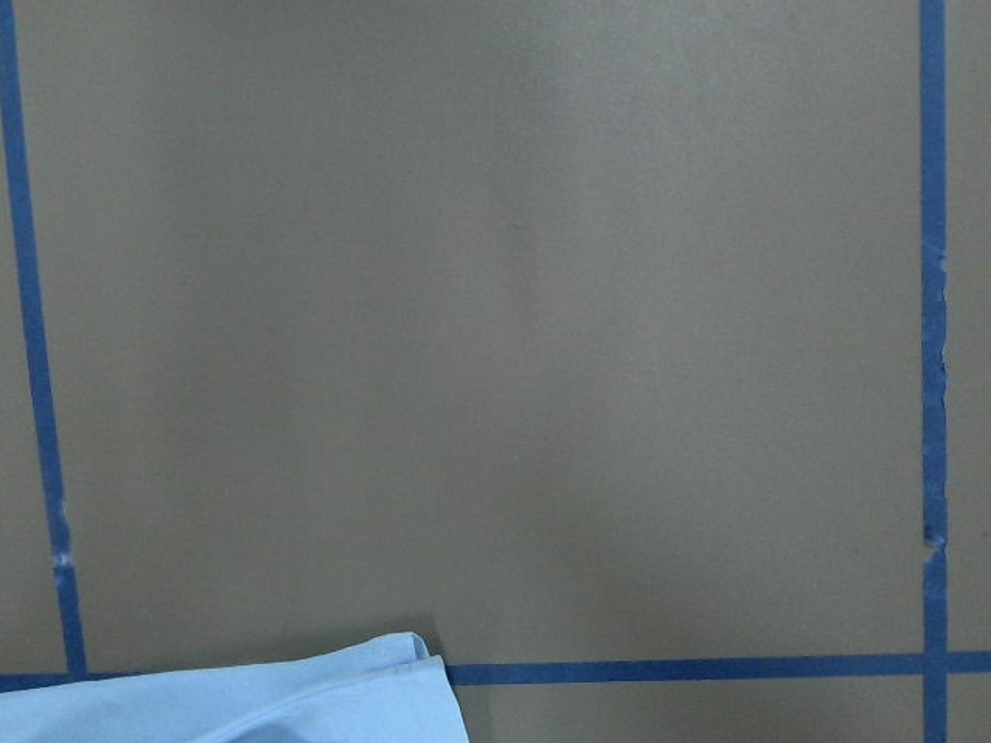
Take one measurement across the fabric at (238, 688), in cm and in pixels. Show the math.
Real size ≈ 19.2 cm
Endpoints: (51, 688), (449, 688)
Size in the image = 449 - 51 = 398 px
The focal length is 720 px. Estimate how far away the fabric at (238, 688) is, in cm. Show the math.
Distance = focal length × real size / size in the image = 720 × 19.2 / 398 = 34.7 cm
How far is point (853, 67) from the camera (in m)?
0.298
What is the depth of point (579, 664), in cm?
32.6
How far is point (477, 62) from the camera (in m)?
0.308
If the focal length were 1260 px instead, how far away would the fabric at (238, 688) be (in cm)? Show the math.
Distance = focal length × real size / size in the image = 1260 × 19.2 / 398 = 60.8 cm
